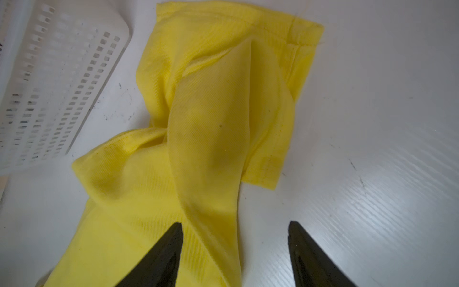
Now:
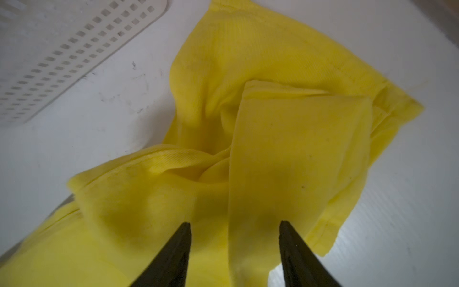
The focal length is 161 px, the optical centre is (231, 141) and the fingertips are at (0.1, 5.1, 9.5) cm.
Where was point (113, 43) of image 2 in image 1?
[102, 74]
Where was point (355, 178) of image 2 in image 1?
[276, 110]
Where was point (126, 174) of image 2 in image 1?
[104, 152]
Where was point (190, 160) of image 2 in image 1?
[148, 135]
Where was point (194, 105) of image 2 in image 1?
[153, 97]
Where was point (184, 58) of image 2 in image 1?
[142, 65]
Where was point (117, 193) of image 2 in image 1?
[99, 165]
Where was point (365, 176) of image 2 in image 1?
[292, 109]
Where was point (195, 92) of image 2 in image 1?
[152, 87]
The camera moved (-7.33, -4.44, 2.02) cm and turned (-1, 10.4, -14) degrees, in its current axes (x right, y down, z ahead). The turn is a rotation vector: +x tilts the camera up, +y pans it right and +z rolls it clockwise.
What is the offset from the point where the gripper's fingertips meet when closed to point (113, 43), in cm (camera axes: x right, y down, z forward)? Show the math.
Same point in image 1: (102, 74)
Lens distortion: small
Without the rotation = (102, 74) rotated by (1, -10.4, 14) degrees = (70, 19)
Disparity in x = 70 - 113 = -43 px
Pixels from centre = 70 - 231 = -161 px
Depth = (focal length × move right - pixels from centre × move ahead) / disparity = (161 × (-7.33) - (-161) × 2.02) / (-43) = (-1180.13 - (-325.22)) / (-43) = -854.91 / (-43) = 19.9 cm
Right of the camera ≈ -14.7 cm
Down from the camera ≈ -11.3 cm
From the fingertips = (right, down, depth) - fingertips = (-14.7, -11.3, 19.9) - (0.1, 5.1, 9.5) = (-14.8, -16.4, 10.4) cm
Between the fingers? no
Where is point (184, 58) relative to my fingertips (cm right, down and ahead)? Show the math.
Same point in image 1: (142, 65)
Lens distortion: small
Without the rotation = (142, 65) rotated by (1, -10.4, 14) degrees = (124, 27)
Disparity in x = 124 - 184 = -60 px
Pixels from centre = 124 - 231 = -107 px
Depth = (focal length × move right - pixels from centre × move ahead) / disparity = (161 × (-7.33) - (-107) × 2.02) / (-60) = (-1180.13 - (-216.14)) / (-60) = -963.99 / (-60) = 16.1 cm
Right of the camera ≈ -4.8 cm
Down from the camera ≈ -7.7 cm
From the fingertips = (right, down, depth) - fingertips = (-4.8, -7.7, 16.1) - (0.1, 5.1, 9.5) = (-4.9, -12.8, 6.6) cm
Between the fingers? no
